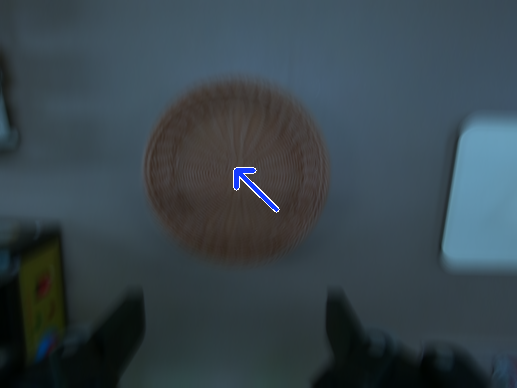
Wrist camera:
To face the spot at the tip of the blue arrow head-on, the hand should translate 27 millimeters left and 38 millimeters up.
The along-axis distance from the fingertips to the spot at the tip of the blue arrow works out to 379 millimeters.
